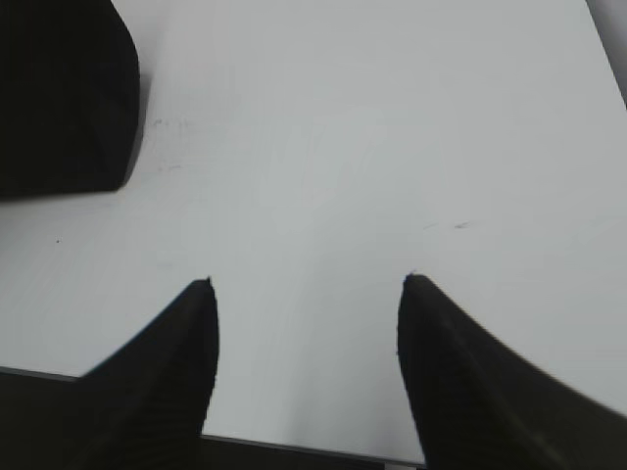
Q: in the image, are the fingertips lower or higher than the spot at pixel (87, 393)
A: Higher
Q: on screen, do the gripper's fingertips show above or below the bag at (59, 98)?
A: Below
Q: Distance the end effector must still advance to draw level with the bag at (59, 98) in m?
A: ~0.261 metres
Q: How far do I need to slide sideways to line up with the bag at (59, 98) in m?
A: Left: 0.178 metres
